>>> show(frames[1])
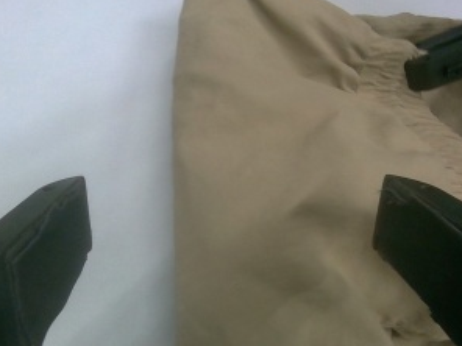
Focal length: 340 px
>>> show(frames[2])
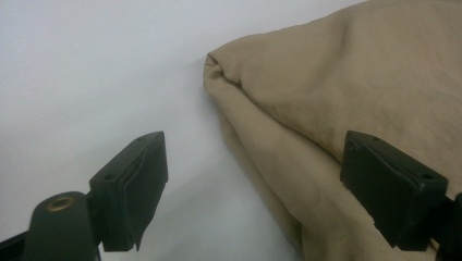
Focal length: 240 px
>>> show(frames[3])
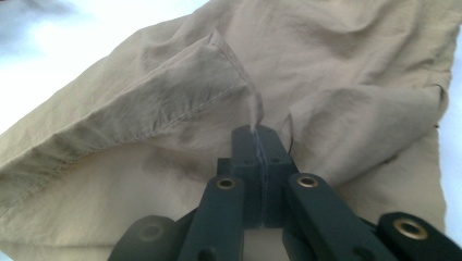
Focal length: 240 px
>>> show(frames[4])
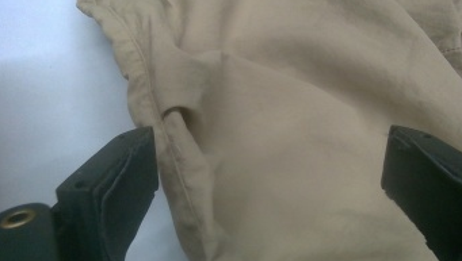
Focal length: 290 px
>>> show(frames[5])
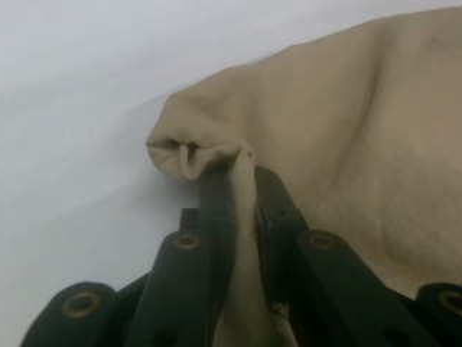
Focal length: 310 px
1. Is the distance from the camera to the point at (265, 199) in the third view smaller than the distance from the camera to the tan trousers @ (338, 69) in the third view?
yes
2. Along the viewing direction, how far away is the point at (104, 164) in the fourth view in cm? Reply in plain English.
Along the camera's viewing axis, the point at (104, 164) in the fourth view is 7.2 centimeters out.
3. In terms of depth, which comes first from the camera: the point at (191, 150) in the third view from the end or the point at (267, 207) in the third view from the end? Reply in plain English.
Looking at the point at (191, 150) in the third view from the end and the point at (267, 207) in the third view from the end, the camera sits closer to the point at (267, 207) in the third view from the end.
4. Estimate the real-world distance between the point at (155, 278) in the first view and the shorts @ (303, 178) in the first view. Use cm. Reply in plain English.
The segment joining the point at (155, 278) in the first view and the shorts @ (303, 178) in the first view has a length of 9.5 centimeters.
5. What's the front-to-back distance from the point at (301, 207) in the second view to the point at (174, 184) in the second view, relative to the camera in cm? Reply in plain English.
Subtracting the depth of the point at (301, 207) in the second view from that of the point at (174, 184) in the second view gives 2.8 centimeters.
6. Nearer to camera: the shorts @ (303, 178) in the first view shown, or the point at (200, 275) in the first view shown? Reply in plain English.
Looking at the shorts @ (303, 178) in the first view shown and the point at (200, 275) in the first view shown, what sits nearer the lens is the point at (200, 275) in the first view shown.
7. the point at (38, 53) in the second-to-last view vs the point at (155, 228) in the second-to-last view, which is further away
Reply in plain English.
Of the point at (38, 53) in the second-to-last view and the point at (155, 228) in the second-to-last view, the camera is farther from the point at (38, 53) in the second-to-last view.
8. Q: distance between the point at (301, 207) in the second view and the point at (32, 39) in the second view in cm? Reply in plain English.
The segment joining the point at (301, 207) in the second view and the point at (32, 39) in the second view has a length of 21.8 centimeters.
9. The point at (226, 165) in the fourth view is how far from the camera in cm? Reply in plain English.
Relative to the camera, the point at (226, 165) in the fourth view sits at a depth of 15.2 centimeters.
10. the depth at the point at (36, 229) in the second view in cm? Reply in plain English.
The point at (36, 229) in the second view lies at roughly 5.3 centimeters from the camera.
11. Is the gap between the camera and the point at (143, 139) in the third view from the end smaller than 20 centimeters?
yes
